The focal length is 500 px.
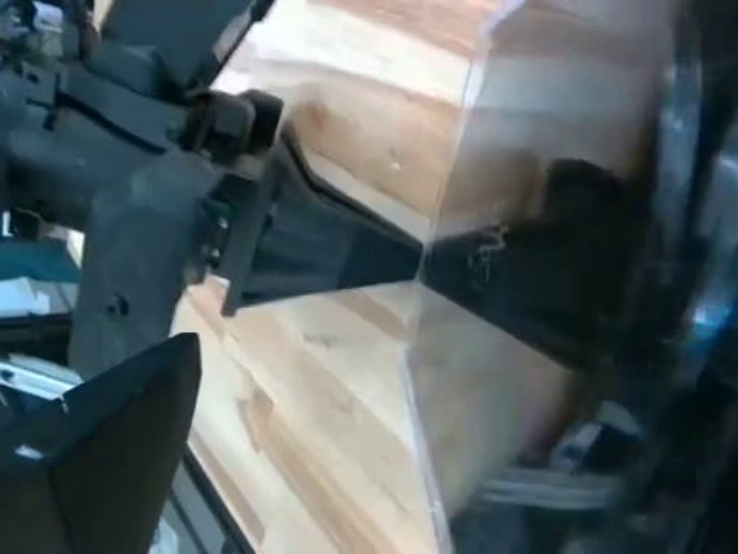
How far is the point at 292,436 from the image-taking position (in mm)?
267

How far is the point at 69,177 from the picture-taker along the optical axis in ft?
0.475

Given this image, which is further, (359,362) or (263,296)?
(359,362)

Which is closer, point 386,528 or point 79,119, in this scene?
point 79,119

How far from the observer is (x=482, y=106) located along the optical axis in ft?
0.603

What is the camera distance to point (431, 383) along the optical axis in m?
0.203

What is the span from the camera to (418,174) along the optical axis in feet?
0.671

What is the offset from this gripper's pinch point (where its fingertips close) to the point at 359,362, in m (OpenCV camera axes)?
(-0.006, 0.022, 0.121)

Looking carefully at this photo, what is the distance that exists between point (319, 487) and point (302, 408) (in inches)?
1.57

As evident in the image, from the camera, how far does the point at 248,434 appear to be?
29.7 centimetres

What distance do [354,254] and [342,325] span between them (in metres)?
0.066

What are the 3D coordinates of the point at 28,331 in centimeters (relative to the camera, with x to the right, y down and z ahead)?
(-27.9, 4.5, 38.5)

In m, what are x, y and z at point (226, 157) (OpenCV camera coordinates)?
(-0.047, -0.040, 0.162)

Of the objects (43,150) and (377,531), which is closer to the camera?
(43,150)

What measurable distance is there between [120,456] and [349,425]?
17.6cm

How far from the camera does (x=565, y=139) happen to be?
0.163 meters

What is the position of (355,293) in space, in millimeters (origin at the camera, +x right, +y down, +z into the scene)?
(-6, 7, 231)

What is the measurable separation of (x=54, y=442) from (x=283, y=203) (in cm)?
11.4

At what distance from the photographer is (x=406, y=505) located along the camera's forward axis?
21.5 centimetres

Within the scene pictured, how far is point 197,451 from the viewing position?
34.4 centimetres

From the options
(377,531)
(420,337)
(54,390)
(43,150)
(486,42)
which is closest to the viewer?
(43,150)

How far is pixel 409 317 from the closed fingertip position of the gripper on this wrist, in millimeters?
101

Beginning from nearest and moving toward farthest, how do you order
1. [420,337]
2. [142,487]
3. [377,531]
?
[142,487], [420,337], [377,531]

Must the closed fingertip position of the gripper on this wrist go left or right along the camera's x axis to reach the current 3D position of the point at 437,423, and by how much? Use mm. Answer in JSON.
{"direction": "right", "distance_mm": 26}

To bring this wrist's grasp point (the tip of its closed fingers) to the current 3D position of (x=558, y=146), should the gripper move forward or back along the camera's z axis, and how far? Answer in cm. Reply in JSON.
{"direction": "forward", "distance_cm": 5.4}

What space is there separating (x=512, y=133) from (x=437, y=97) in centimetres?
3.7

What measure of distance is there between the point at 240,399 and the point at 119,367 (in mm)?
232
